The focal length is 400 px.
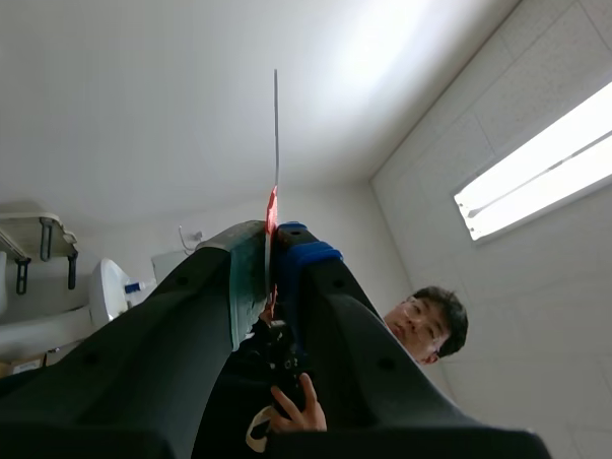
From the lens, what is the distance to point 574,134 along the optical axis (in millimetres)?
1365

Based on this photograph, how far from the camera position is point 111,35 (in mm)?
1137

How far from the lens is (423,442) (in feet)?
0.144

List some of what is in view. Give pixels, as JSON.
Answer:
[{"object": "thin strip", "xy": [276, 137]}]

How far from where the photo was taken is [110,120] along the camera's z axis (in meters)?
1.490

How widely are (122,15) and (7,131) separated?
0.656 m

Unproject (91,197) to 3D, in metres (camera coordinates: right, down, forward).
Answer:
(-1.077, -0.161, 1.993)

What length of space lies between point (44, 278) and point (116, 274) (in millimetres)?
435

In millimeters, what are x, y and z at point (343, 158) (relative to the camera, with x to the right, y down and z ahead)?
(229, -431, 2427)

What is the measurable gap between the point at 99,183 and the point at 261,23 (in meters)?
1.139

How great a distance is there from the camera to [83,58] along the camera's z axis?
3.896 feet

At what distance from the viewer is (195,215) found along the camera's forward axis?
261.6cm

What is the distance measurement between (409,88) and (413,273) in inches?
49.95

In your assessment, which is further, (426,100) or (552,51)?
(426,100)

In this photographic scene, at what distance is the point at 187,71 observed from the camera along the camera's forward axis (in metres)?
1.363

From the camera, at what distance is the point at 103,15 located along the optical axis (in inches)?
42.26

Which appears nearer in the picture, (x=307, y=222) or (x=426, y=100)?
(x=426, y=100)

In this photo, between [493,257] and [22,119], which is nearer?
[22,119]
